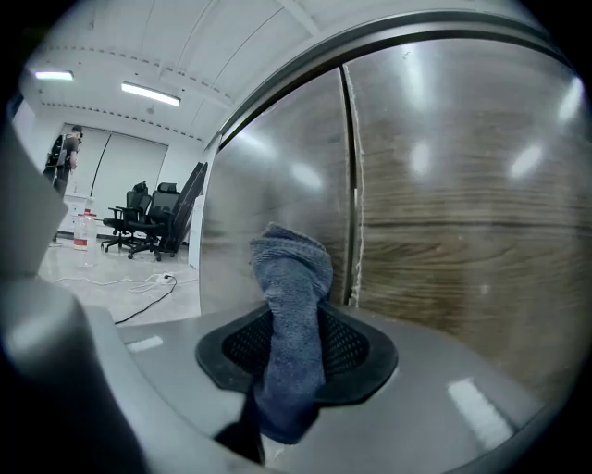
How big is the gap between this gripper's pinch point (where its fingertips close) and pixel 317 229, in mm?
61

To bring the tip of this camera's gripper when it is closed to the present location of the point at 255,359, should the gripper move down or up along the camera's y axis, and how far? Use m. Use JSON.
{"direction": "down", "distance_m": 0.025}

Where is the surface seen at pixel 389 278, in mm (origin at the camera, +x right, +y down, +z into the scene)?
(52, 26, 71)

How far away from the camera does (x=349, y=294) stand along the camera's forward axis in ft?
0.281

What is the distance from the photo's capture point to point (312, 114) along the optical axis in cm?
12.3

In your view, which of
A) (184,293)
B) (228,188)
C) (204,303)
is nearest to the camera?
(228,188)

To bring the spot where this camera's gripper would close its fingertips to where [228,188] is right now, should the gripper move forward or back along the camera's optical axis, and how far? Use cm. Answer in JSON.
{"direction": "forward", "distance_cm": 12.2}

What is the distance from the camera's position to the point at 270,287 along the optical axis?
0.086 metres

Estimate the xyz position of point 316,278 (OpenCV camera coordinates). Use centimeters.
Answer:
(1.2, 3.1, 9.6)

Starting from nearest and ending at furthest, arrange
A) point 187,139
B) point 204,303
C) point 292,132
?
1. point 292,132
2. point 204,303
3. point 187,139

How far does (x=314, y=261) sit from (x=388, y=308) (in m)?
0.057

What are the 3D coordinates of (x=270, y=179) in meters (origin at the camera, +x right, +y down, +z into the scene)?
(-0.034, -0.064, 0.152)

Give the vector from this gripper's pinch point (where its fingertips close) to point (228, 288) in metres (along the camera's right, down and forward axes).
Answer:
(-0.105, 0.032, 0.089)

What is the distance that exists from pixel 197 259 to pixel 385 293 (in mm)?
1680

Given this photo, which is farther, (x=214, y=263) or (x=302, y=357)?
(x=214, y=263)

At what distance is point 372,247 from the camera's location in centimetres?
8.0

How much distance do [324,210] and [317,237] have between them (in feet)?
0.070

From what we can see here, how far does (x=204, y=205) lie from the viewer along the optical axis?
31.8 cm

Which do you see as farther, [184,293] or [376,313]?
[184,293]

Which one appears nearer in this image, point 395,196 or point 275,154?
point 395,196

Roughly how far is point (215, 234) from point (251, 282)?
0.478 ft

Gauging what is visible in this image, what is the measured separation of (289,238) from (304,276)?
0.096ft

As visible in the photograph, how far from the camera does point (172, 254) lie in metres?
1.627

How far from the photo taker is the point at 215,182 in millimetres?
280

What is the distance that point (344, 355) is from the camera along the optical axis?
63mm

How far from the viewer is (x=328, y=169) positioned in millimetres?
106

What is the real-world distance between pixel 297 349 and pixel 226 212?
224 millimetres
